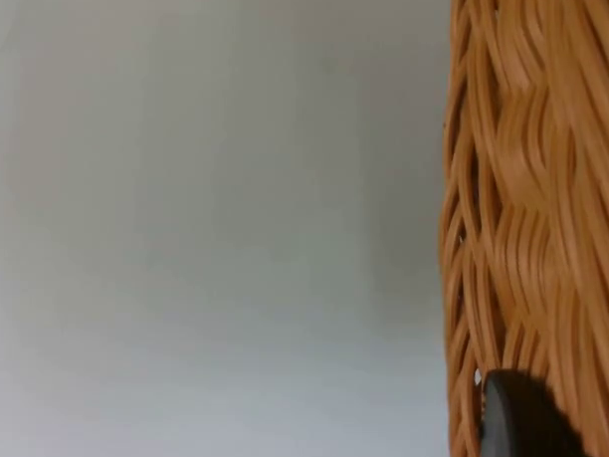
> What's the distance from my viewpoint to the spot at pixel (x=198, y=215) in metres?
Estimated at 0.231 metres.
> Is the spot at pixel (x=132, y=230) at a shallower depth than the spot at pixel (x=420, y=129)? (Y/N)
Y.
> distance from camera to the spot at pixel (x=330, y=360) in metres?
Roughly 0.254 metres.
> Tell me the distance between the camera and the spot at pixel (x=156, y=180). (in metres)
Estimated at 0.225 metres.
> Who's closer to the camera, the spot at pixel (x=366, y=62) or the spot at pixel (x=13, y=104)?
The spot at pixel (x=13, y=104), I think.
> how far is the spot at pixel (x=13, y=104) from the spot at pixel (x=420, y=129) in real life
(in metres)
0.164 metres
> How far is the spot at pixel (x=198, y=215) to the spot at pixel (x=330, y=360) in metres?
It's about 0.082 metres.
